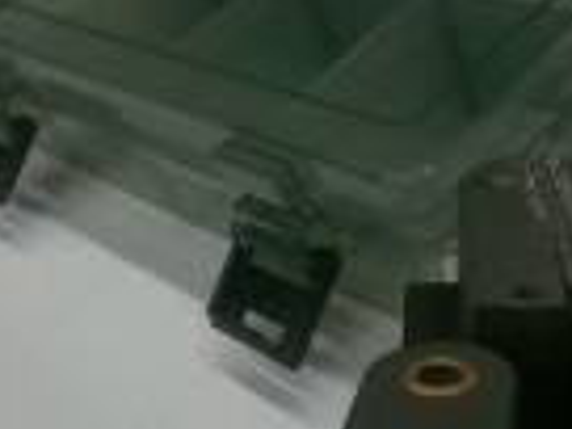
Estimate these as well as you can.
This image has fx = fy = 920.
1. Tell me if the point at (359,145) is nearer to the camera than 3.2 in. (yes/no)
no
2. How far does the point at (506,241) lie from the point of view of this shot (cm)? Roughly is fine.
Roughly 9 cm.
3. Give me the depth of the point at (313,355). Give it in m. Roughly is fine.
Estimated at 0.20 m.
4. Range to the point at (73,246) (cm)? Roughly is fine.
The camera is 26 cm from the point at (73,246).
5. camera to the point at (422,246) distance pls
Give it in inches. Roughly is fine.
Looks like 6 in.
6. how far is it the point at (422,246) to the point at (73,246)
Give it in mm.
Close to 128 mm.
